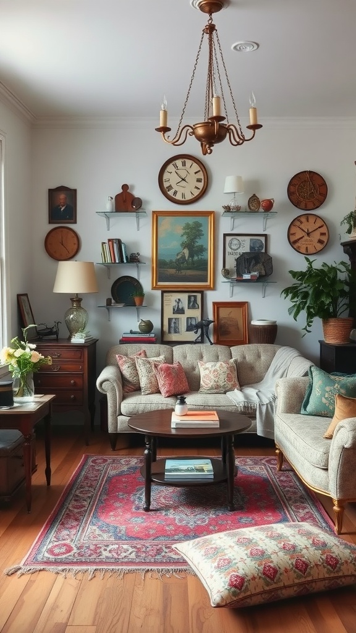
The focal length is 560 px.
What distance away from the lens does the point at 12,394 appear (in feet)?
11.5

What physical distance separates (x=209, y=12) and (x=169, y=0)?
0.79 feet

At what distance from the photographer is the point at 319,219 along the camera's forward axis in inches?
220

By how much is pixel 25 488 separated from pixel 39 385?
130 centimetres

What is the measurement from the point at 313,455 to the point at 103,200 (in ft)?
11.2

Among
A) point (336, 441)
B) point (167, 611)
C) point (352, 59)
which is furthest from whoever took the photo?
point (352, 59)

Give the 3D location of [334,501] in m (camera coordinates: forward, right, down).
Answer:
(3.19, 0.89, 1.06)

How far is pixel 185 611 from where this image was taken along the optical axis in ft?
7.97

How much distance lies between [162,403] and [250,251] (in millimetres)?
1878

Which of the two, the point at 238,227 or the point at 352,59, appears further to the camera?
the point at 238,227

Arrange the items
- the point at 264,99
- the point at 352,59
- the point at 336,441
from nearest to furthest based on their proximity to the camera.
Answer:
the point at 336,441, the point at 352,59, the point at 264,99

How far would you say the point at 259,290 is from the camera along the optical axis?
18.6 ft

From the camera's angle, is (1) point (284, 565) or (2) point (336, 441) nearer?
(1) point (284, 565)

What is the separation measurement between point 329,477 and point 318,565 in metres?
0.72

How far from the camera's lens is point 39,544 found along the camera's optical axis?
302cm

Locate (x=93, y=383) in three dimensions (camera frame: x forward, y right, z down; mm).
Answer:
(5418, -827, 652)

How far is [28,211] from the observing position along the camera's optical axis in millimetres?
5508

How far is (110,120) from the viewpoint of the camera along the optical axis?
18.2 feet

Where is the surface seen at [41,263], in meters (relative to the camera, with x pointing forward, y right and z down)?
(5.66, -1.39, -0.54)

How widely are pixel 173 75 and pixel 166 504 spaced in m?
3.21

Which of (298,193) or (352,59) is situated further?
(298,193)

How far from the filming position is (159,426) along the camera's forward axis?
3.67m

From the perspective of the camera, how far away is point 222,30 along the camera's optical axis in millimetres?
3564
